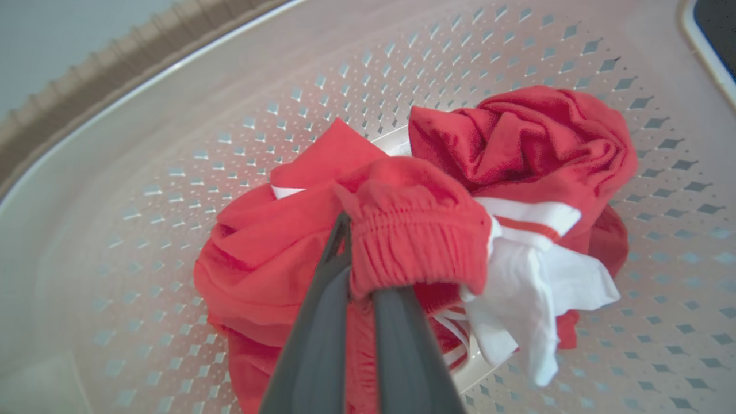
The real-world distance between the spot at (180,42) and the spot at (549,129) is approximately fourteen centimetres.
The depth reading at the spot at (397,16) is eleven centimetres.
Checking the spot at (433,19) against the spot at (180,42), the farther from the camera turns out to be the spot at (433,19).
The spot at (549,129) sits twelve centimetres from the camera.
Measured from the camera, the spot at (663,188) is fifteen centimetres away.
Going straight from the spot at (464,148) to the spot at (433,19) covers six centimetres.
